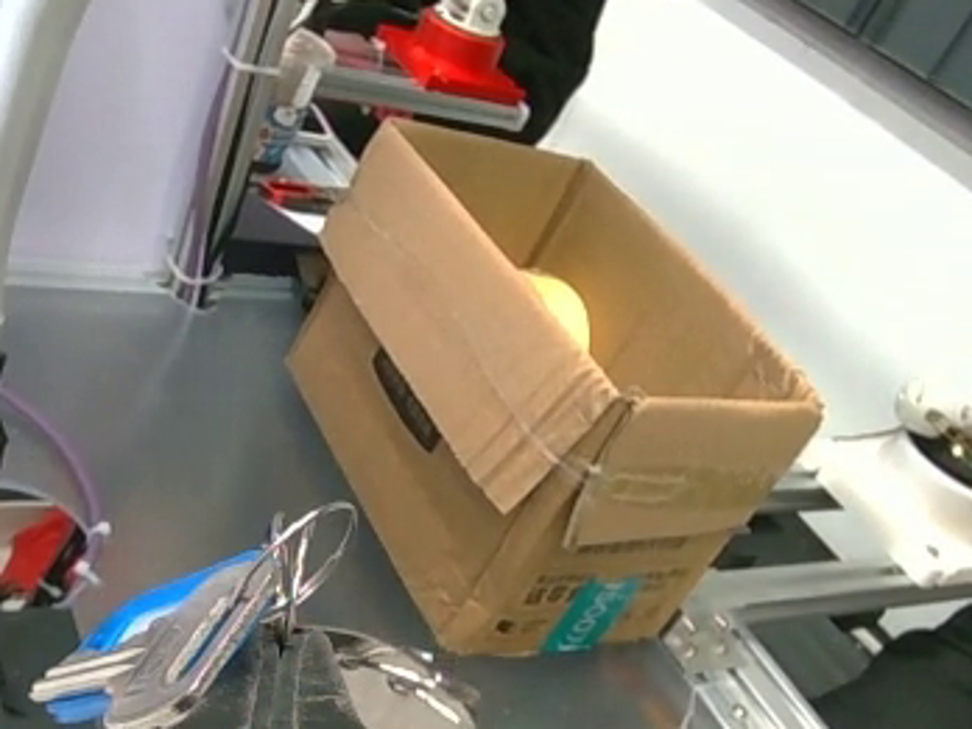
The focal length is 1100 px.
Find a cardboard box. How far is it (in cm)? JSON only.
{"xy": [551, 487], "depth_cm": 54.6}
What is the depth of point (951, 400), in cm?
85.5
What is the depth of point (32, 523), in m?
0.61
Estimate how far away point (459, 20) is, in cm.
137.7
